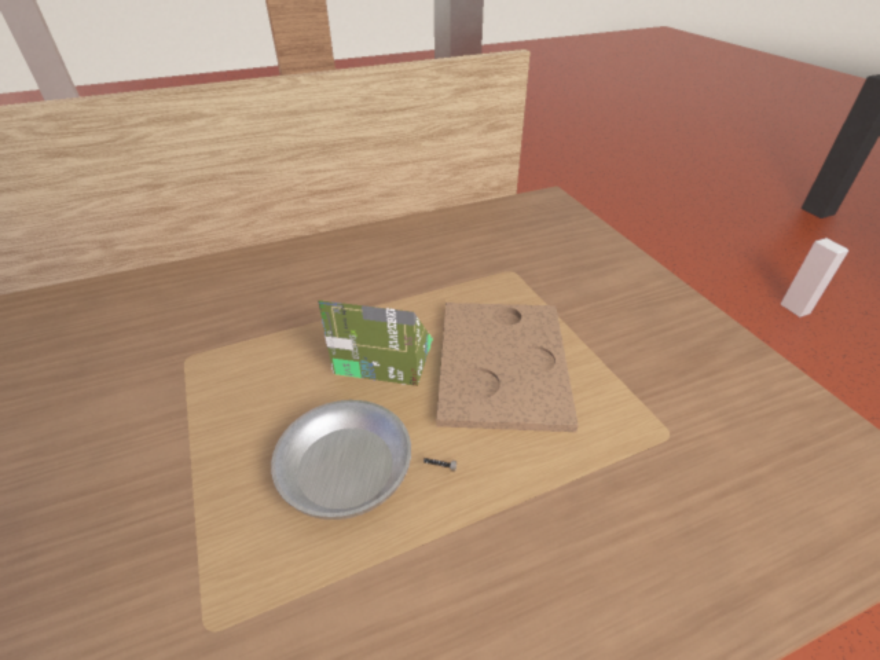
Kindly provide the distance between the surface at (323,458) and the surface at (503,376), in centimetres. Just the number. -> 22.0
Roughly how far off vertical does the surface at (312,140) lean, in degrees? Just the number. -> 0
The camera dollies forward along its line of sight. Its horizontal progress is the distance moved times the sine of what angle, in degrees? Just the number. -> 49
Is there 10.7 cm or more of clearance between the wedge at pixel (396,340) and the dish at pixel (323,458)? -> No.
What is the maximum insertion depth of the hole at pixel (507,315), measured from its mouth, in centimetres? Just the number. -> 1.1
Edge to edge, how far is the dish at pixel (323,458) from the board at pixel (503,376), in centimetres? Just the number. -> 3.9
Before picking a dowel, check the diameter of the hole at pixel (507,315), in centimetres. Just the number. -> 3.8
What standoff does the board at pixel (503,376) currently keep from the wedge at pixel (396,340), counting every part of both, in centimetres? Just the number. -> 1.4
